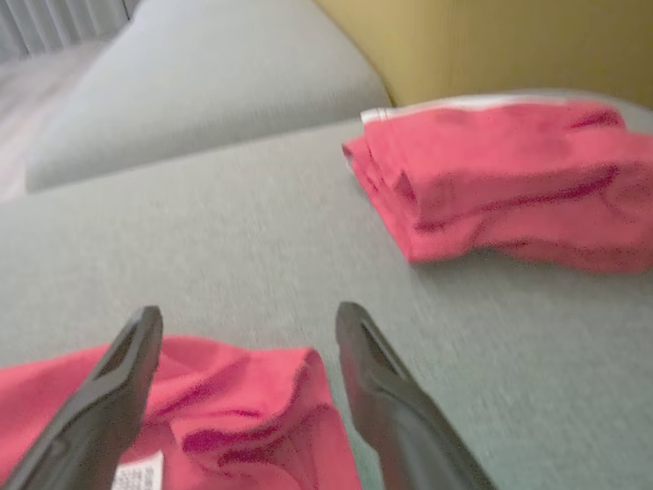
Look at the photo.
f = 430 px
What's the range from the camera to point 18,446?
15.9cm.
What's the range from the camera to point 532,110?
31.1cm.
What's the range from the camera to point 579,104?
30.9cm.
What's the range from the camera to point 180,468?
15.5cm.
What's the range from the camera to point 588,352?
20.4cm.
What's the range from the camera to point 123,374?
7.6cm.
Work out how far point 579,104 is from point 180,468.
31.6cm.
